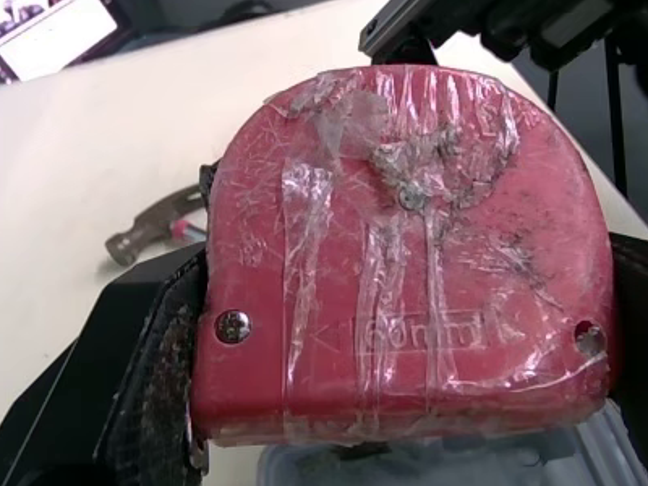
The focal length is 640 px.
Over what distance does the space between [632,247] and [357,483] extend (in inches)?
6.59

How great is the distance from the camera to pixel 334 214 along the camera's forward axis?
0.090 meters

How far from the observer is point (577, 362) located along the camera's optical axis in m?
0.079

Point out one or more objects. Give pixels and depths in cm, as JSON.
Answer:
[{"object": "red tape measure", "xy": [405, 294], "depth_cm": 8.3}]

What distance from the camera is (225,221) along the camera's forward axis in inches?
3.61

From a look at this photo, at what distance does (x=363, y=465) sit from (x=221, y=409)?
168 millimetres

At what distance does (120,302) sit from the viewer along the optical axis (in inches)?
3.13

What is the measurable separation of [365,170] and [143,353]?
0.041 metres

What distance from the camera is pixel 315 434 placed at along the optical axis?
0.081 m

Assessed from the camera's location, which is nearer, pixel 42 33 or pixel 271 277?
pixel 271 277

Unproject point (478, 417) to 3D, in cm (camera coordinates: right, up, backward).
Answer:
(1.9, -2.1, -7.8)

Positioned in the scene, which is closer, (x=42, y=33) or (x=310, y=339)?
(x=310, y=339)

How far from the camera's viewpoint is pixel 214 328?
0.278ft

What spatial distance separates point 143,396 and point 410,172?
0.047 metres

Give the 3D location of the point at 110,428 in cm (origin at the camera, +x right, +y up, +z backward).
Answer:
(-2.0, -1.8, -6.3)

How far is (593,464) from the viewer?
21.1cm

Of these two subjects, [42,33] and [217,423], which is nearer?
[217,423]

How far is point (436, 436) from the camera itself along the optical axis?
0.268 feet
